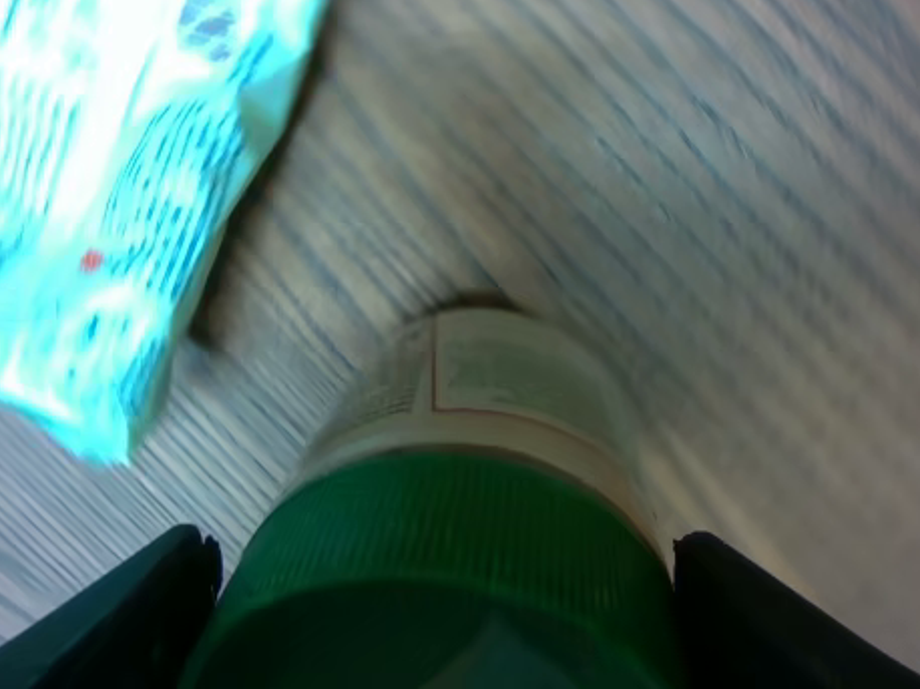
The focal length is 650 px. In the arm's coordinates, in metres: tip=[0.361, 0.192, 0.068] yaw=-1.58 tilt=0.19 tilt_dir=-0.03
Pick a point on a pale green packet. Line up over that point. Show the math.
Pale green packet: at (107, 75)
Going straight down, the gripper lands at: (461, 392)
Offset right in the image: about -0.072 m
Offset up in the image: about 0.073 m
Image right, in the arm's axes = (cos(yaw), sin(yaw)) = (cos(-1.58), sin(-1.58)) = (-0.009, -1.000)
Image up, in the arm's axes = (-sin(yaw), cos(yaw)) = (1.000, -0.009)
Move = offset right * image right + offset up * image up = -0.072 * (-0.009, -1.000) + 0.073 * (1.000, -0.009) = (0.074, 0.071) m
New position = tip + move = (0.361, 0.192) + (0.074, 0.071) = (0.435, 0.263) m
Length of the move = sqrt(0.074^2 + 0.071^2) = 0.103 m
Already lined up (within 0.02 m)? 0.103 >= 0.02, so no
